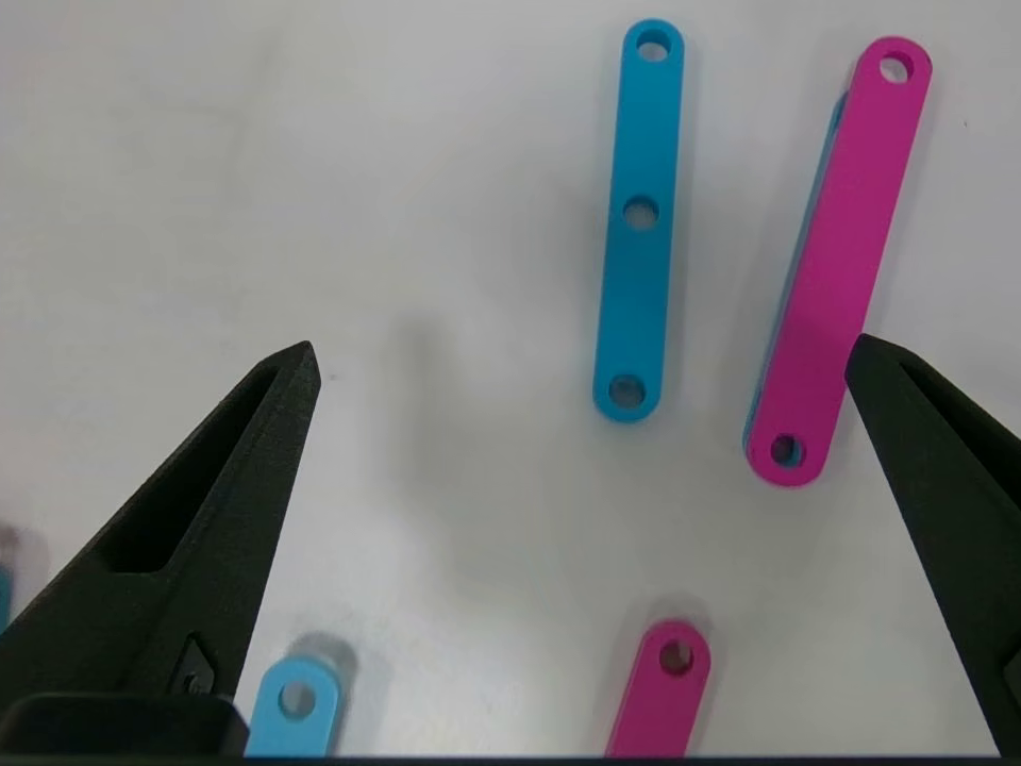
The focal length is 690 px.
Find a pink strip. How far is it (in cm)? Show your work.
Location: (801, 400)
Edge pixels: (802, 250), (877, 272)
Size in pixels = sqrt((877 - 802)^2 + (272 - 250)^2) = 78 px
Physical size ≈ 2.1 cm
Distance from the camera = focal length * physical size / size in pixels = 690 * 2.1 / 78 = 18.6 cm
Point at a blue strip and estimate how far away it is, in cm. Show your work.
Location: (631, 344)
Edge pixels: (607, 217), (672, 223)
Size in pixels = sqrt((672 - 607)^2 + (223 - 217)^2) = 65 px
Physical size ≈ 1.8 cm
Distance from the camera = focal length * physical size / size in pixels = 690 * 1.8 / 65 = 19.1 cm
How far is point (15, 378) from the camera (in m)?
0.195
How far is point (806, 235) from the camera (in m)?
0.190
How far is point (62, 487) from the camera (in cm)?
19.0
